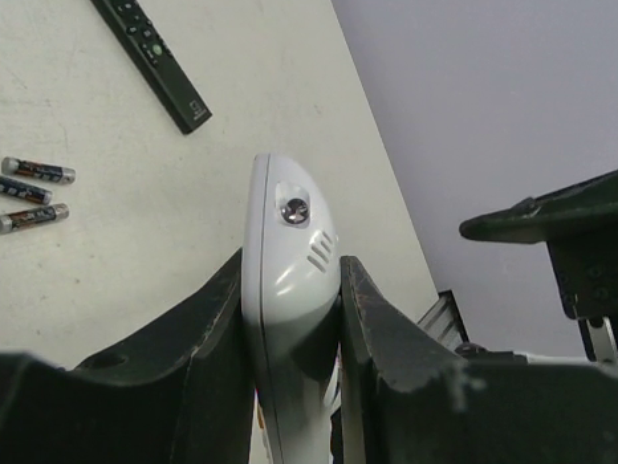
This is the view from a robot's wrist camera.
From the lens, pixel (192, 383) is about 7.0 cm away.
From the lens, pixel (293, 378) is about 11.7 cm away.
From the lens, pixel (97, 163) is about 36.4 cm away.
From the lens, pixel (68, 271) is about 32.4 cm away.
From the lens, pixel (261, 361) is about 11.1 cm away.
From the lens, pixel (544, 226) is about 20.5 cm away.
